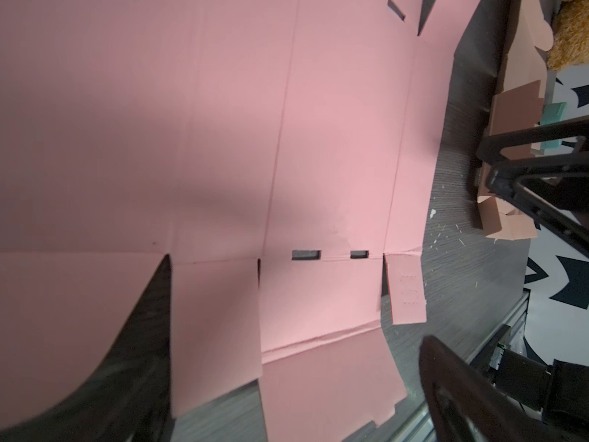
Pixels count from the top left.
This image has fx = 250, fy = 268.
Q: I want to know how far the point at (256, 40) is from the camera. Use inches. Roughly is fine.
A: Somewhere near 4 in.
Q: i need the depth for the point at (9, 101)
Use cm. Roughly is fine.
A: Somewhere near 6 cm.
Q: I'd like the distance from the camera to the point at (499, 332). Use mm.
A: Looks like 438 mm.
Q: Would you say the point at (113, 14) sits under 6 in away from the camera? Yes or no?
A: yes
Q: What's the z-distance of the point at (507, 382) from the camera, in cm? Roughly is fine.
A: I'd estimate 38 cm.
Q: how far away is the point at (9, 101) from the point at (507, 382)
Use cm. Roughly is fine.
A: Estimated: 57 cm.
